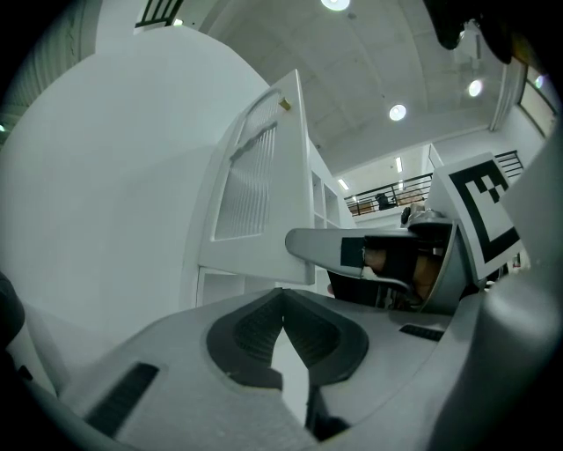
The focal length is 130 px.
<question>What is the depth value of point x=392, y=133? Tell me briefly.</question>
<answer>By my estimate, point x=392, y=133 is 349.1 cm from the camera.</answer>
<question>If I'm looking through this camera, how far away is point x=172, y=267? Tell me briefly.</question>
<answer>The photo places point x=172, y=267 at a depth of 42.5 cm.</answer>
<question>Guess how far point x=157, y=220 is from the lens. Tell me briefly.</question>
<answer>The distance from the camera to point x=157, y=220 is 41.4 cm.</answer>
<question>From where the camera stands, is point x=303, y=150 or point x=311, y=277 closer? Answer in a sentence.</question>
<answer>Comparing how far point x=303, y=150 and point x=311, y=277 are from the camera, the nearer is point x=311, y=277.</answer>
<question>which is deeper point x=209, y=124 or point x=161, y=253
Answer in a sentence.</question>
<answer>Comparing point x=161, y=253 and point x=209, y=124, the more distant object is point x=209, y=124.</answer>
